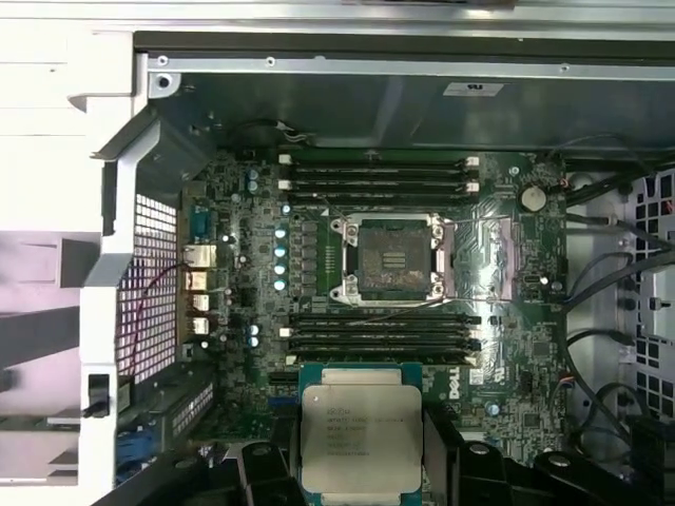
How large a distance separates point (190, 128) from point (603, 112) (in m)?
0.25

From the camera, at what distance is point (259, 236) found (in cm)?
34.1

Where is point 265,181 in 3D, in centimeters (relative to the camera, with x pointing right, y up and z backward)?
(-5.9, 6.3, -34.3)

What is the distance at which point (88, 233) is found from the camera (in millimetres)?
353

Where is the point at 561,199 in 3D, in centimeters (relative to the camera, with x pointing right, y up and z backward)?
(18.7, 4.9, -34.5)

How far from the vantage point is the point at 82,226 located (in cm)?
35.6

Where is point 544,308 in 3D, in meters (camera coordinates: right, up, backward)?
(0.171, -0.041, -0.342)

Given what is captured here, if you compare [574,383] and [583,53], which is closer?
[583,53]

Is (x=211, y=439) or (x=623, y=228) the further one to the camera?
(x=623, y=228)

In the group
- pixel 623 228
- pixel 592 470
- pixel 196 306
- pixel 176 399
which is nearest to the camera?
pixel 592 470

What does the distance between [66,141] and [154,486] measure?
36.5 centimetres

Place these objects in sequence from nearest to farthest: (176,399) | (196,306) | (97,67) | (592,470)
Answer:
(592,470) → (97,67) → (176,399) → (196,306)

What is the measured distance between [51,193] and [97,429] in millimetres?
258

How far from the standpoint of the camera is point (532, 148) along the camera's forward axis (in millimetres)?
341

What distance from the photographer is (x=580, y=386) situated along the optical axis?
0.33 metres

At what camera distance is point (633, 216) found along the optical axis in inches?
13.86

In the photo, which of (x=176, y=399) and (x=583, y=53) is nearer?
(x=583, y=53)

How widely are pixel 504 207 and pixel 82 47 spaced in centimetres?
30.4

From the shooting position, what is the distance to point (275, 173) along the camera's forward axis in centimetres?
34.3

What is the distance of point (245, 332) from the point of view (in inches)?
13.31

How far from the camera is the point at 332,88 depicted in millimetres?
214

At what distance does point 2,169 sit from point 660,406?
57.7 cm

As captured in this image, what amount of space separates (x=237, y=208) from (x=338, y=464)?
0.796 ft
